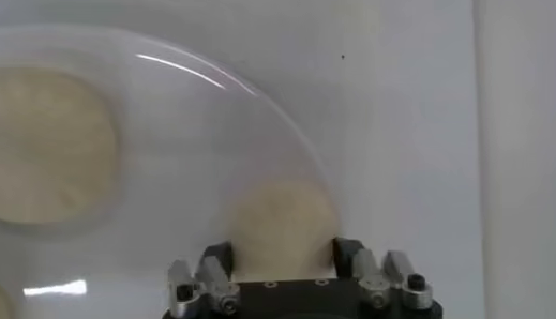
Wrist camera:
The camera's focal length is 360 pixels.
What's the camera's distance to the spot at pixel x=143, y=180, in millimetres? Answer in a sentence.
From where the picture was taken, the spot at pixel x=143, y=180 is about 249 mm away.
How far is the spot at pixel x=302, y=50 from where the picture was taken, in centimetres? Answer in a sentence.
The distance from the camera to the spot at pixel x=302, y=50 is 30.5 cm.
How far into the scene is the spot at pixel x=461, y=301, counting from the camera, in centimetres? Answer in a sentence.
From the viewpoint of this photo, the spot at pixel x=461, y=301 is 35.1 cm away.
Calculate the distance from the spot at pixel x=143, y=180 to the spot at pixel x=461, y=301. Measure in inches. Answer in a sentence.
Taking depth into account, the spot at pixel x=143, y=180 and the spot at pixel x=461, y=301 are 12.6 in apart.
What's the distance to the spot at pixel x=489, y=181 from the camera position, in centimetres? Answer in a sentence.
In camera coordinates, the spot at pixel x=489, y=181 has a depth of 36.0 cm.
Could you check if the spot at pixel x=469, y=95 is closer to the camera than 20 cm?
No
